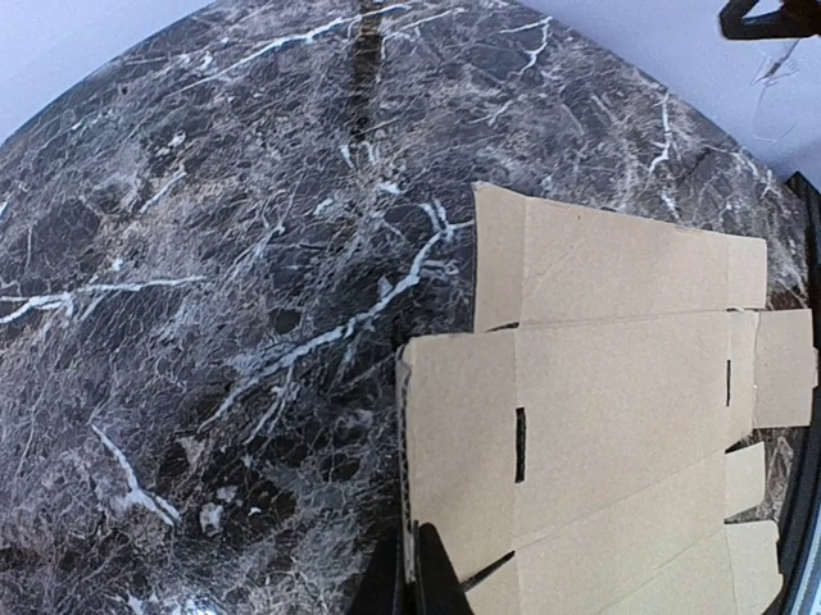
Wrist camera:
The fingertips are 12 cm off the tabletop.
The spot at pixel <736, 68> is 6 cm above the tabletop.
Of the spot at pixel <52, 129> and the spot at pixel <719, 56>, the spot at pixel <52, 129> is lower.
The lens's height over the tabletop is 22 cm.
